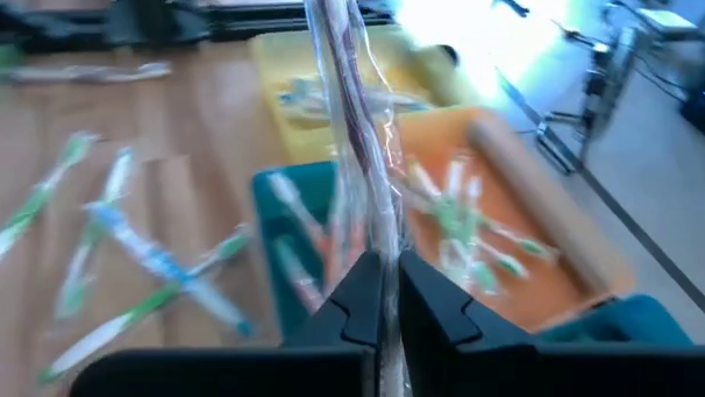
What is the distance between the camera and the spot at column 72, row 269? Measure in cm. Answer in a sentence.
In this image, the depth of the spot at column 72, row 269 is roughly 33.2 centimetres.

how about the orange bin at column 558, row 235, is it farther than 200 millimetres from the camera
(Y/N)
Y

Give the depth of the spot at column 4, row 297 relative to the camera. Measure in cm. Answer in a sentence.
In this image, the depth of the spot at column 4, row 297 is roughly 31.3 centimetres.

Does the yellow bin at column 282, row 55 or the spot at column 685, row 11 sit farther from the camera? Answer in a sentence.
When the yellow bin at column 282, row 55 and the spot at column 685, row 11 are compared by camera distance, the farther is the spot at column 685, row 11.

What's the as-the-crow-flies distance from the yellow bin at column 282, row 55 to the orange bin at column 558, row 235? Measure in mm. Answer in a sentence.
In the real scene, the yellow bin at column 282, row 55 and the orange bin at column 558, row 235 are separated by 415 millimetres, point to point.

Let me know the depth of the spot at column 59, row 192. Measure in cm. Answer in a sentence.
The distance from the camera to the spot at column 59, row 192 is 37.9 centimetres.

